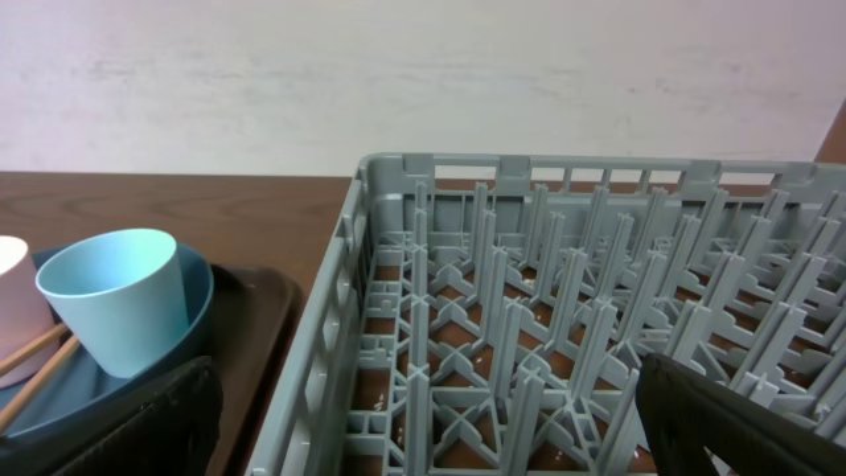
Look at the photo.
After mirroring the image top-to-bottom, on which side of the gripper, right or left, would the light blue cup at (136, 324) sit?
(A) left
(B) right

(A) left

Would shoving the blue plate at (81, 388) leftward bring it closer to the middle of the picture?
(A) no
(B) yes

(A) no

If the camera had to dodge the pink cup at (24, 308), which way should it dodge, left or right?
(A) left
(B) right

(B) right

